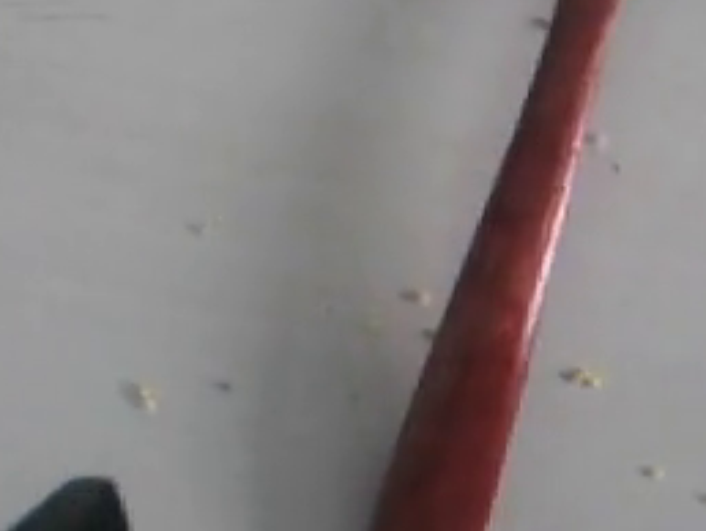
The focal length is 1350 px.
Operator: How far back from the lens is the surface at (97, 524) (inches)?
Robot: 4
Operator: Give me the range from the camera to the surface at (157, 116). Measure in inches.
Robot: 8
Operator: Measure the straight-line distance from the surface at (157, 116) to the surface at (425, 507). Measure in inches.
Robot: 3
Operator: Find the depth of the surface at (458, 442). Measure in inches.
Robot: 7
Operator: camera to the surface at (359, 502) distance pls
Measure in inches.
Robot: 8
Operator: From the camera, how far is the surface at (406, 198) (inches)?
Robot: 8
